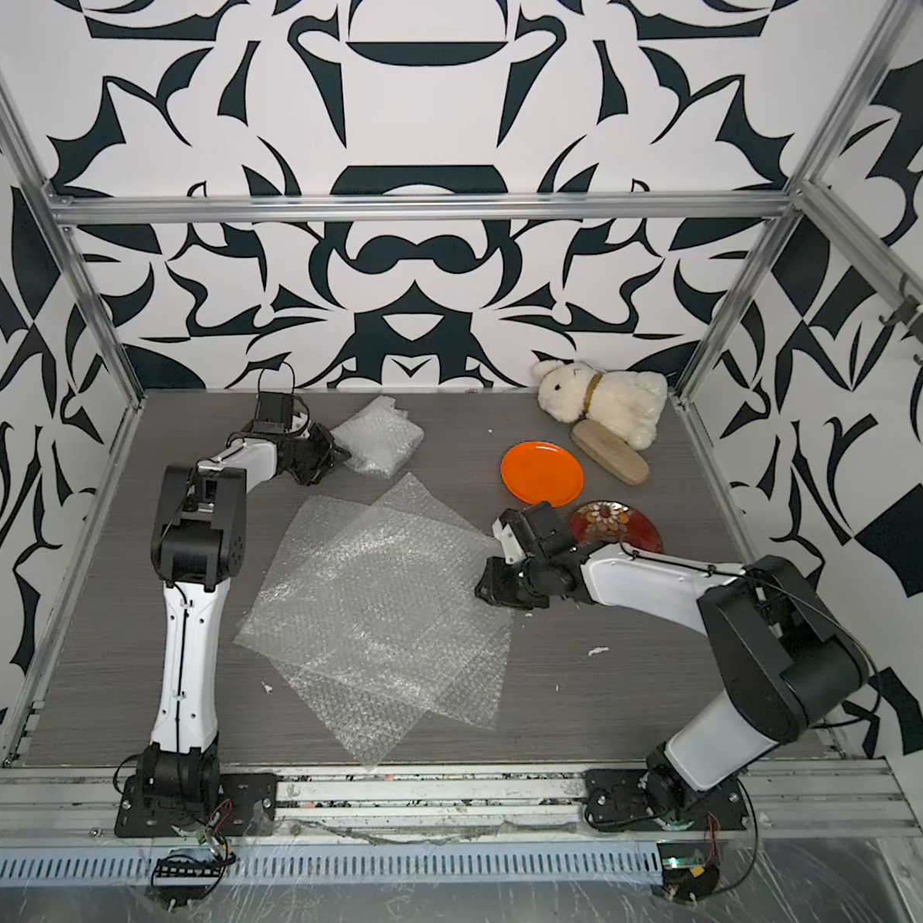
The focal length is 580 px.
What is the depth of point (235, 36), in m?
0.772
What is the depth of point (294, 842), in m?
0.730
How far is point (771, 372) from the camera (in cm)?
100.9
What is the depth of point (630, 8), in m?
0.752
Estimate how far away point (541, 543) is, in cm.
74.9
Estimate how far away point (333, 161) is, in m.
0.898
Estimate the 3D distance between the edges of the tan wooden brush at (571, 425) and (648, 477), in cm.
16.9
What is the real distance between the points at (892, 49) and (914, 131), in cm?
10.8
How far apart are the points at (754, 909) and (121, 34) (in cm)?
134.2
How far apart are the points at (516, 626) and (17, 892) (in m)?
0.726
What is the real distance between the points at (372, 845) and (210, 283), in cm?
92.2
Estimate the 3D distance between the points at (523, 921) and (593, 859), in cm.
11.3
